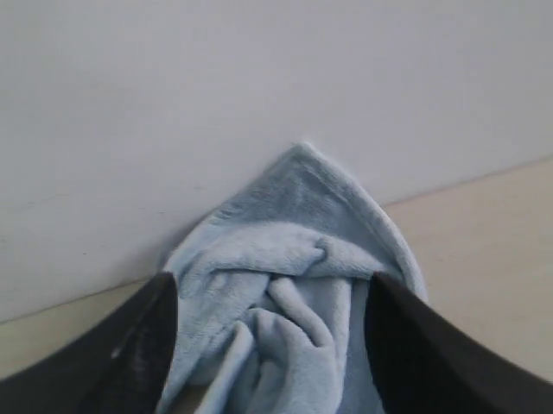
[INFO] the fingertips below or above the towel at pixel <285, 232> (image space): Below.
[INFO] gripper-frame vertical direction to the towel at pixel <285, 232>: Down.
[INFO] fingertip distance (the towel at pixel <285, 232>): 32.0 cm.
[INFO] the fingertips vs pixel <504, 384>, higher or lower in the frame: Higher.
